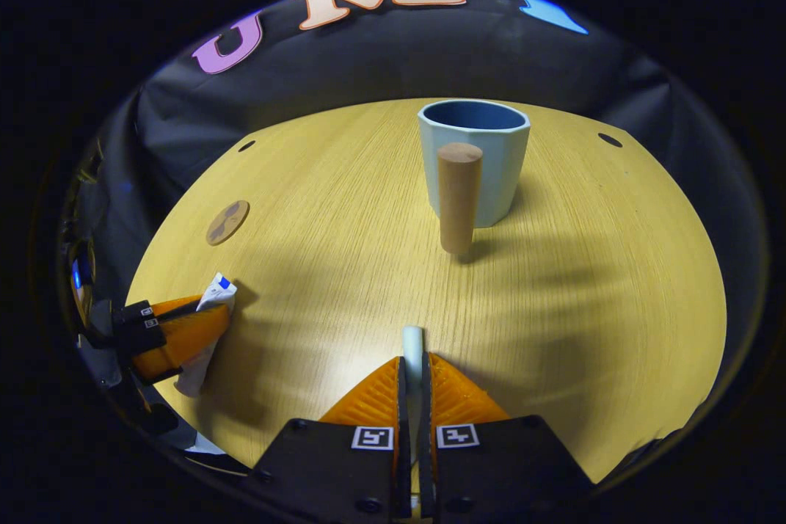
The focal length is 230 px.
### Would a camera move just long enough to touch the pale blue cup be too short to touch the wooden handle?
no

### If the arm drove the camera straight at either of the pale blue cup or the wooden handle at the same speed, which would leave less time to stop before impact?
the wooden handle

